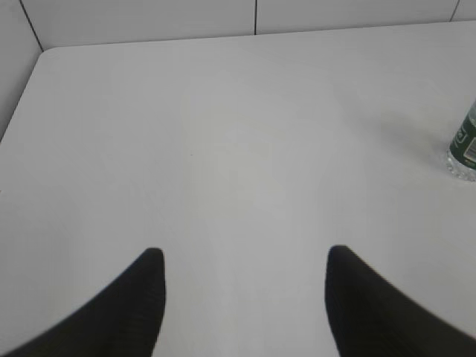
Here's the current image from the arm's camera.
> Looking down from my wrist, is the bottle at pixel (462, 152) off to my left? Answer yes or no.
no
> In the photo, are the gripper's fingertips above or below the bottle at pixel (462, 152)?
The gripper's fingertips appear below the bottle at pixel (462, 152) in the photo.
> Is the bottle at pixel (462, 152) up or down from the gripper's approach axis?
Move down.
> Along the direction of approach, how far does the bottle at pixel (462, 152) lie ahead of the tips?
Estimated 31 cm.
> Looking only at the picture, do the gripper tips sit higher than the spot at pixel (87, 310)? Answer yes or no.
Yes.
